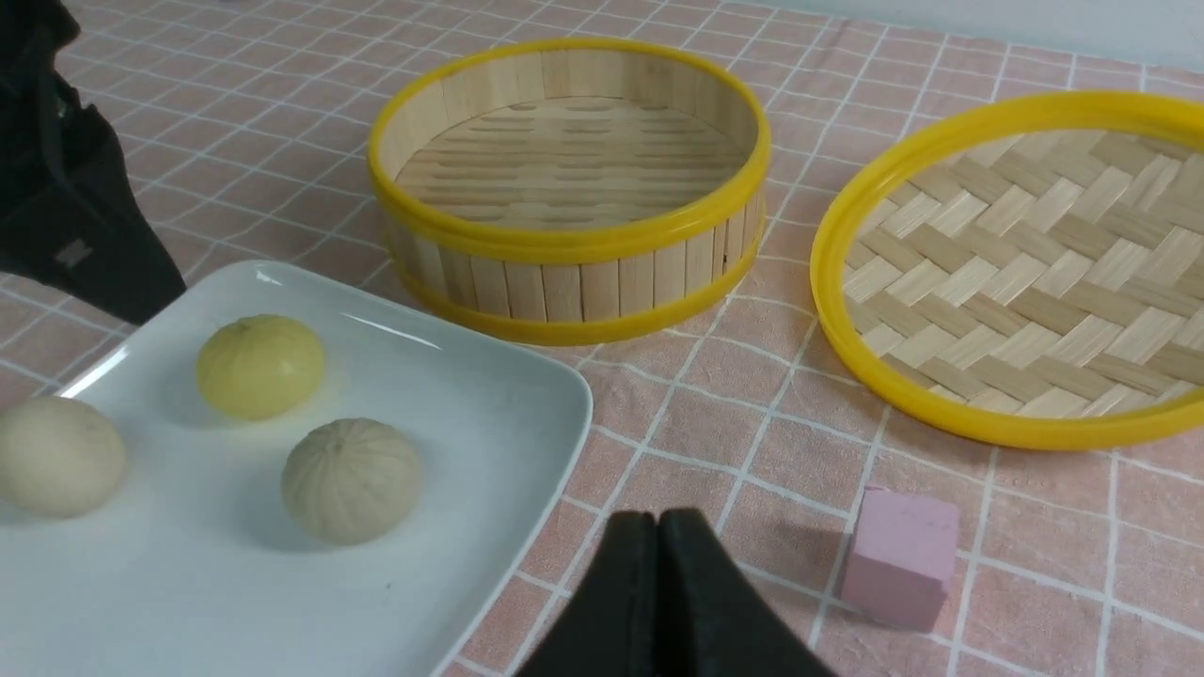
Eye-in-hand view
Before I go further, how long is the pink cube in centimeters? Format: JSON

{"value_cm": 5}

The pink cube is how far from the camera in centimeters? Format: JSON

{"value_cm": 31}

